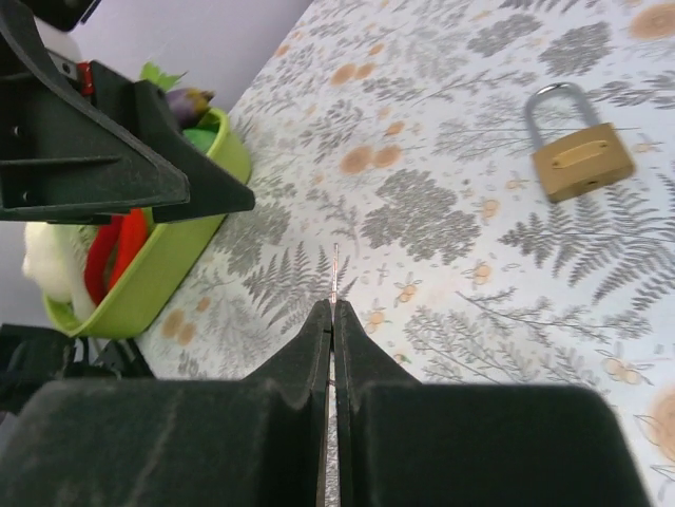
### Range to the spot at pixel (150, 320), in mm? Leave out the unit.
539

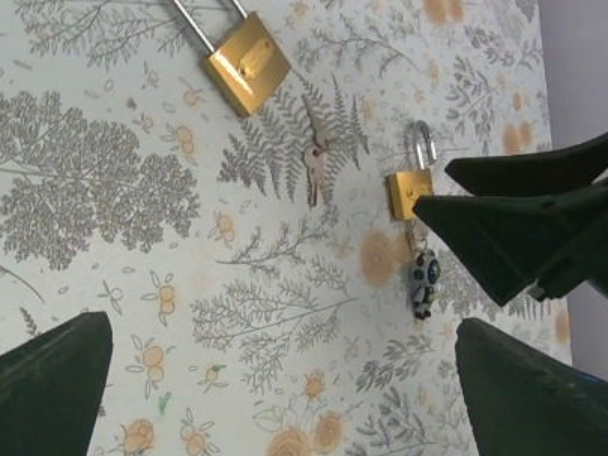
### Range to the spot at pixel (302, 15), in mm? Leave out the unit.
441

